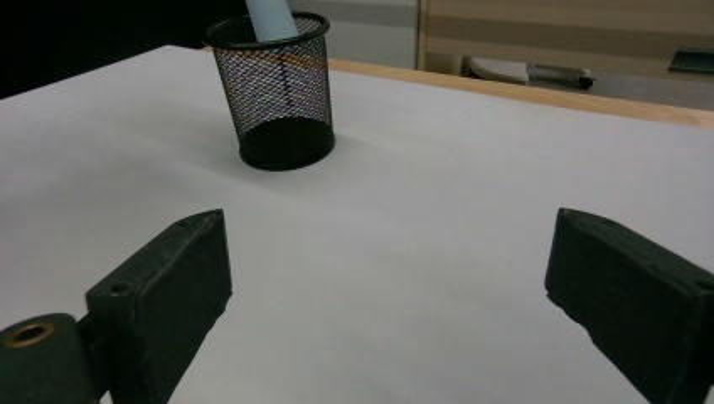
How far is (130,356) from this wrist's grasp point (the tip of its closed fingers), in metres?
0.073

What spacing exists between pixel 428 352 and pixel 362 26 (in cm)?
153.4

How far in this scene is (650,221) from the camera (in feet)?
0.732

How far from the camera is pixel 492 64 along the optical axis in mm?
1852

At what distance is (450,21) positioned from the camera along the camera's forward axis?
53.18 inches

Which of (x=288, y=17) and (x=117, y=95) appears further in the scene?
(x=117, y=95)

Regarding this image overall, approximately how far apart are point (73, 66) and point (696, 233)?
3.286 ft

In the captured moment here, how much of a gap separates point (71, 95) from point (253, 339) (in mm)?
452

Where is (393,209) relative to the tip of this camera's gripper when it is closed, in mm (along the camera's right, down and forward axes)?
(16, -1, 133)

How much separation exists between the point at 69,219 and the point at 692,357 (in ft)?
1.060

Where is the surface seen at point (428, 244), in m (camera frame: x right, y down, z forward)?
(0.043, 0.026, 0.219)

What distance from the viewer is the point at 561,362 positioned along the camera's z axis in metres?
0.159

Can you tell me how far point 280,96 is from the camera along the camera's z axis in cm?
25.6

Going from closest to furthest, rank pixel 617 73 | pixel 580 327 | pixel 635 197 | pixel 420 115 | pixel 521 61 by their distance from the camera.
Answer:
1. pixel 580 327
2. pixel 635 197
3. pixel 420 115
4. pixel 617 73
5. pixel 521 61

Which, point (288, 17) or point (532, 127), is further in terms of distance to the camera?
point (532, 127)

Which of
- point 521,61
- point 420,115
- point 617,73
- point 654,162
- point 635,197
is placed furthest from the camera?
point 521,61

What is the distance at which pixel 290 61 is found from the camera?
0.243 m

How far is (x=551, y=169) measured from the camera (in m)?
0.272

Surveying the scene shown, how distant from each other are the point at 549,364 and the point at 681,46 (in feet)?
4.492

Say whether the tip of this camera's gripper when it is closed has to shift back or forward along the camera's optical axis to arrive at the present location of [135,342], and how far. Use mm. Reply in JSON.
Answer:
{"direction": "back", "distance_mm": 55}

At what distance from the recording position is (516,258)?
20.6cm

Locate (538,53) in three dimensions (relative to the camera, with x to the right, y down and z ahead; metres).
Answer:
(0.637, -0.521, 1.275)

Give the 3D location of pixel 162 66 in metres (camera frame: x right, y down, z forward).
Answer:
(-0.278, -0.194, 0.521)

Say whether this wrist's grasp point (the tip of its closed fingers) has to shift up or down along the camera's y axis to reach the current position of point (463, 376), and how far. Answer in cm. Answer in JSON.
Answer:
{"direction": "down", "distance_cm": 6.9}

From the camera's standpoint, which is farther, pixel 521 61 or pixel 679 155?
pixel 521 61

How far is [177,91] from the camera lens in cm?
44.0

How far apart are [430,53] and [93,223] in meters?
1.466
